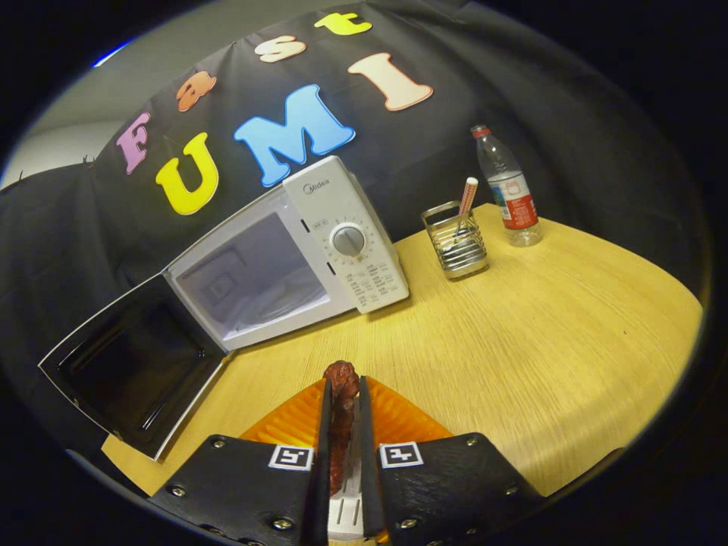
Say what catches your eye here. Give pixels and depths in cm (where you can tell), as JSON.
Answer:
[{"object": "orange ribbed plate", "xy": [400, 421], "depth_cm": 9.2}, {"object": "clear plastic bottle", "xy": [509, 189]}, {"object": "white microwave", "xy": [340, 227], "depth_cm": 29.0}, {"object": "wire holder", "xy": [456, 243]}, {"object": "wooden table", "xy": [536, 342], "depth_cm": 17.4}]

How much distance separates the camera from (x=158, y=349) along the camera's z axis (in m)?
0.279

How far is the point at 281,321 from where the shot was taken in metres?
0.376

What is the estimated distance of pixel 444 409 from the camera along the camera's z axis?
161mm

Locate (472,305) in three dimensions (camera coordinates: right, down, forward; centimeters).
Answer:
(12.8, 4.2, 27.0)

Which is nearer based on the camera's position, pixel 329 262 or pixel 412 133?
pixel 329 262

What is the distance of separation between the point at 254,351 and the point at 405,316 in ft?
0.915

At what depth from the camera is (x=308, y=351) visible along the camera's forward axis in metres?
0.331

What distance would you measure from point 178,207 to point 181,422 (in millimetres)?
847

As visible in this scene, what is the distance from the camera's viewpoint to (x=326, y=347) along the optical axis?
32.2cm

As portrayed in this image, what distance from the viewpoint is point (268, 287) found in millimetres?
546

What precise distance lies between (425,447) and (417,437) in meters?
0.016

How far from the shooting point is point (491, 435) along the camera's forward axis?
0.386 ft

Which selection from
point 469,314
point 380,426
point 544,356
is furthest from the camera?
point 469,314

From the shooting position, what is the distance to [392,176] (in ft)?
1.962

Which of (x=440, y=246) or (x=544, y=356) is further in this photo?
(x=440, y=246)

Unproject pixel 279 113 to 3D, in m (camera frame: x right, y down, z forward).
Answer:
(-0.253, -0.587, 0.599)

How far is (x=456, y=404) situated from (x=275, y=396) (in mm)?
220
